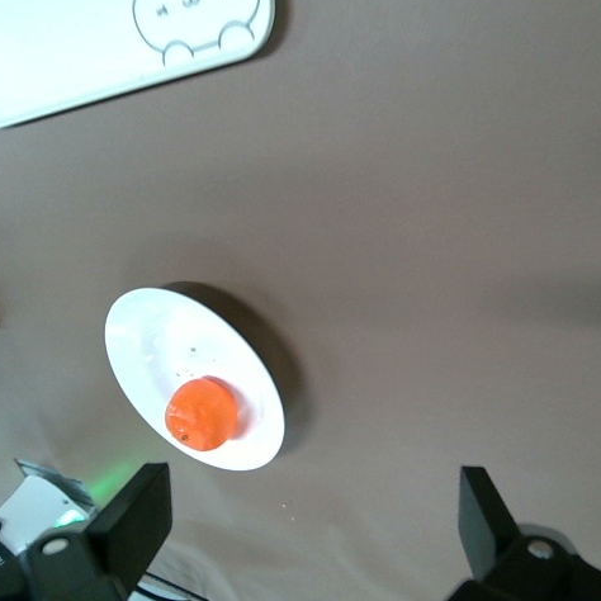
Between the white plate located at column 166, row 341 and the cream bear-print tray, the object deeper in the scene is the white plate.
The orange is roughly 7.0 cm across.
